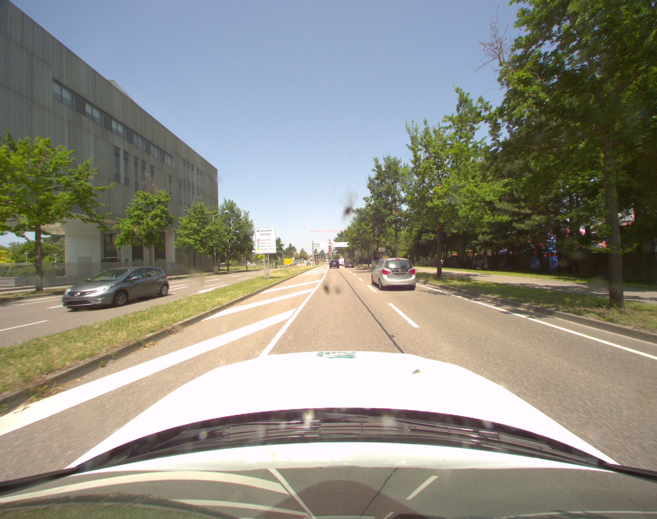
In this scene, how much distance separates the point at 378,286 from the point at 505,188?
7.75 meters

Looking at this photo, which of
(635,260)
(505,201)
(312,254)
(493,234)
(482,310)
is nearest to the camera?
(482,310)

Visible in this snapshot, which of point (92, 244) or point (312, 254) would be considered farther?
point (312, 254)

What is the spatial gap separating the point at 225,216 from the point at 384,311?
43.5 metres

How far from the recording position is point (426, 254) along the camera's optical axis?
138 ft

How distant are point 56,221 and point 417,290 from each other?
77.6ft

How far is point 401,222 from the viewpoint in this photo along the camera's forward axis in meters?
25.7

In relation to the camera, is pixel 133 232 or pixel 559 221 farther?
pixel 133 232

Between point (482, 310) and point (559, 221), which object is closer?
point (482, 310)

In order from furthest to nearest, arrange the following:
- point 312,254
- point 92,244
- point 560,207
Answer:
point 312,254, point 92,244, point 560,207

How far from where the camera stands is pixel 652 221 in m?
9.81

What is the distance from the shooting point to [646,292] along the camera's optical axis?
26.2 feet

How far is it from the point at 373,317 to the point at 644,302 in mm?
7364

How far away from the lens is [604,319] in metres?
5.18

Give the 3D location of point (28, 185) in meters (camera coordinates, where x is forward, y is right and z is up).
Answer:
(14.10, -17.47, 4.10)

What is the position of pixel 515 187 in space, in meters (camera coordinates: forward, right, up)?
(10.41, 7.74, 2.97)

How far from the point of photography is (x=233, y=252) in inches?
1875

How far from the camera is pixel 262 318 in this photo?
6.45m

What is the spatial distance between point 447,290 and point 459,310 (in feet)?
15.3

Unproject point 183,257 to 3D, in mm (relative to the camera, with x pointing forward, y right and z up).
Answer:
(43139, -26184, 16)

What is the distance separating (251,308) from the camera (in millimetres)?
7772

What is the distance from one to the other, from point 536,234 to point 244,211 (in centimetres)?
4473

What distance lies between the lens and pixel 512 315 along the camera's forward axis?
627 centimetres
